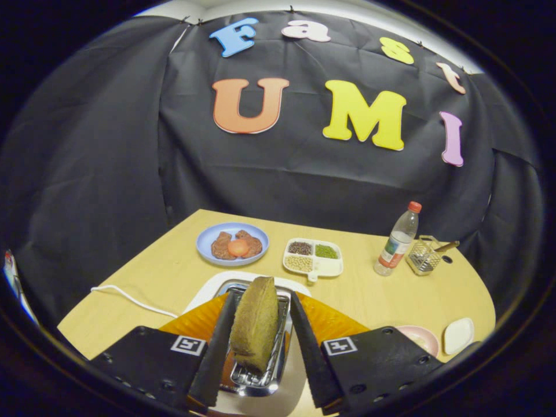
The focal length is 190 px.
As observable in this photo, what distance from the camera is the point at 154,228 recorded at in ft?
2.387

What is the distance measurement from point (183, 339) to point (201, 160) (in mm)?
753

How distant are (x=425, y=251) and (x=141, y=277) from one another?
0.754 metres

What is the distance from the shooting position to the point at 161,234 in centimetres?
77.1

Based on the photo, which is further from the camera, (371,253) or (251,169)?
(251,169)

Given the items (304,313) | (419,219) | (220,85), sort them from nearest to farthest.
(304,313), (220,85), (419,219)

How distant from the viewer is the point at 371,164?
0.667 meters

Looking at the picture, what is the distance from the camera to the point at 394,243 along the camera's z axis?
1.287 ft

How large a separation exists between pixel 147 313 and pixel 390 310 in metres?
0.511

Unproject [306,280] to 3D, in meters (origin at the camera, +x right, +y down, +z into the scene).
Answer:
(0.069, 0.194, 0.406)

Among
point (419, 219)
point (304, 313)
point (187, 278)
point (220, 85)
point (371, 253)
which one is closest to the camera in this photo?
point (304, 313)

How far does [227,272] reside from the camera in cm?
37.6

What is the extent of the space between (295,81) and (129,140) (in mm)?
721

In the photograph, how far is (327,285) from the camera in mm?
391

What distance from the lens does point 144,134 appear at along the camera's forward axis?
0.569 meters

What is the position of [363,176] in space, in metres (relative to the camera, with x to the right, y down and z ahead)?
(0.344, -0.146, 0.686)

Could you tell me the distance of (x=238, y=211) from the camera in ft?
2.514

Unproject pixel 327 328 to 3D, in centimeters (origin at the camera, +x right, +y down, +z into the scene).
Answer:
(2.9, 7.7, 8.1)

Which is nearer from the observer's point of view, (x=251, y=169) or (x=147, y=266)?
(x=147, y=266)

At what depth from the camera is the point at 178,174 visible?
2.357ft

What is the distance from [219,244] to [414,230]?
1.704 ft

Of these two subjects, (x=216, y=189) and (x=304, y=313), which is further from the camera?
(x=216, y=189)

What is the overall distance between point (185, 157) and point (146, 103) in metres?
0.365
